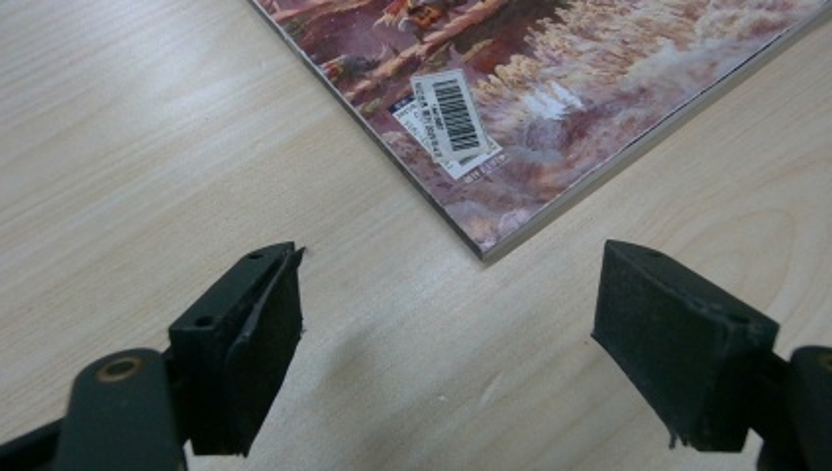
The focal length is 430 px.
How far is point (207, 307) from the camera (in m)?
0.069
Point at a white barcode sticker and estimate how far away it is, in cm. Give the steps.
Pixel: (458, 142)
Edges: (423, 122), (473, 109)
Size in pixels = √((473 - 423)² + (122 - 109)²) = 52 px
True size ≈ 1.8 cm
Distance from the camera = focal length × true size / size in pixels = 430 × 1.8 / 52 = 14.9 cm
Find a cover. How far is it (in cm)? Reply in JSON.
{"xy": [581, 75], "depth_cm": 15.1}
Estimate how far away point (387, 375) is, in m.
0.116
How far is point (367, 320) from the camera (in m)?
0.123
